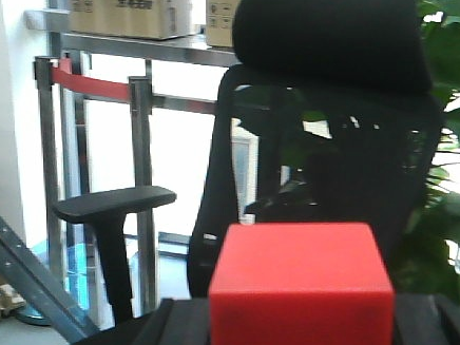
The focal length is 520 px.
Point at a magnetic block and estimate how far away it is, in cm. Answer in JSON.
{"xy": [302, 322], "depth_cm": 8.8}
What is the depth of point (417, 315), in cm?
10.5
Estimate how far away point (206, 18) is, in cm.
133.4
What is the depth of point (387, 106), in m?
0.876
